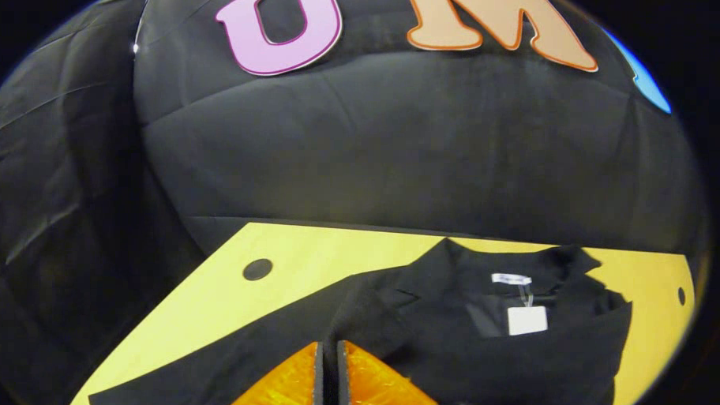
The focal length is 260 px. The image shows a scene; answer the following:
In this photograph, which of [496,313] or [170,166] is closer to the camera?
[496,313]

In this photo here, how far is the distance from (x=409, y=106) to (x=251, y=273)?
0.380m

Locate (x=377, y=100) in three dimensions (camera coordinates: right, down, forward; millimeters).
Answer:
(33, -190, 396)

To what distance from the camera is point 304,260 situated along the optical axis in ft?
1.220

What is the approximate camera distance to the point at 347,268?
34.7 centimetres

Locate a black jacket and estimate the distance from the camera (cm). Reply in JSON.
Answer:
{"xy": [456, 343], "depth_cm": 20.5}

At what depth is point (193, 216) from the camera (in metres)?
0.695

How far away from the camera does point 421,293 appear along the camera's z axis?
281 mm

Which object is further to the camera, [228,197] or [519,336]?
[228,197]

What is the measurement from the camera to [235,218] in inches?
24.54

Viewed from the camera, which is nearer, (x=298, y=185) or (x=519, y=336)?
(x=519, y=336)

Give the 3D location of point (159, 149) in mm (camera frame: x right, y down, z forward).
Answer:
(-590, -228, 614)

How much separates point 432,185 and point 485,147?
118mm

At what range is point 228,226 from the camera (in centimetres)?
64.7

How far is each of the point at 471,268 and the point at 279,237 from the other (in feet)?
1.064

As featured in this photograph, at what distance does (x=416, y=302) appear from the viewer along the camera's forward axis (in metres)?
0.268

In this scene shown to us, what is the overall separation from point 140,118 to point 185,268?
24.87 inches

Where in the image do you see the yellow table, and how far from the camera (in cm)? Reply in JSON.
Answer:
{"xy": [204, 295], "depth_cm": 31.0}

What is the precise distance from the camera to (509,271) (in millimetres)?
297
